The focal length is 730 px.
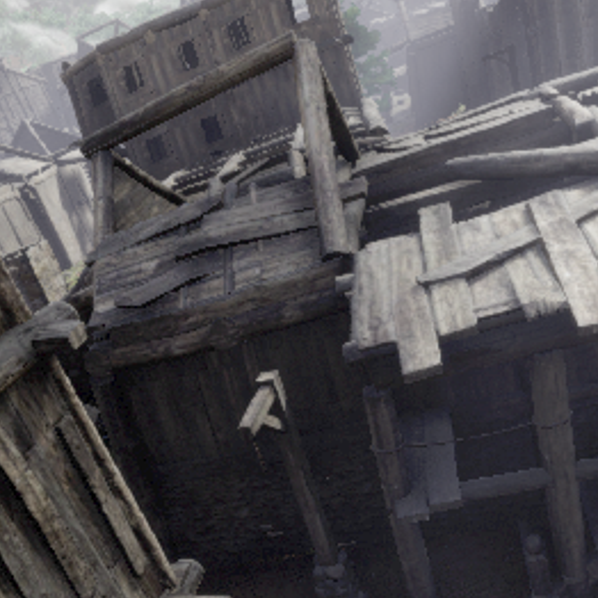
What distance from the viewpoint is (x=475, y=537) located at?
13.4m

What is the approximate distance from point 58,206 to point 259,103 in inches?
829

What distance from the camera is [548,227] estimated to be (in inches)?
427

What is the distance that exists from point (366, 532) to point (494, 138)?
9.25 metres

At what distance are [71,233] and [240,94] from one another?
2102 cm

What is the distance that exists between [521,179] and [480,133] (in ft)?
13.2

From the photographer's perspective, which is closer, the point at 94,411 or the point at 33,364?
the point at 33,364

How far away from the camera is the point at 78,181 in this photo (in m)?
51.9

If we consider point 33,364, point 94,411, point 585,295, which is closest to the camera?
point 33,364

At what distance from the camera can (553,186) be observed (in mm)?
14112

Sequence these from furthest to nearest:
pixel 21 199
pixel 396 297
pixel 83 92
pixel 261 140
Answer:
pixel 21 199 → pixel 83 92 → pixel 261 140 → pixel 396 297

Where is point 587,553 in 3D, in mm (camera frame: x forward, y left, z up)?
(11063, -4360, -3903)

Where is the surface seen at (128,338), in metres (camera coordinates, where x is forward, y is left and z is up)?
(13.12, 3.10, -0.76)

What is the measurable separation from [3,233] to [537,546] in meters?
35.1

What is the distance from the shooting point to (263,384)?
36.0 feet

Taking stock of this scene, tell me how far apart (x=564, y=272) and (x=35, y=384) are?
694 centimetres

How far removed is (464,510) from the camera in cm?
1345

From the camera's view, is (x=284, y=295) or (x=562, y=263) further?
(x=284, y=295)

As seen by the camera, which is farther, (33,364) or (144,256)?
(144,256)

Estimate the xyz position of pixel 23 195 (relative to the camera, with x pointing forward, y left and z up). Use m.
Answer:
(44.25, 16.45, 5.87)

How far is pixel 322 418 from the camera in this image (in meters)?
13.2

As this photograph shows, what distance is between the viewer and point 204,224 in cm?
1388

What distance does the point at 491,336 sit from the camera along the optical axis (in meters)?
10.1
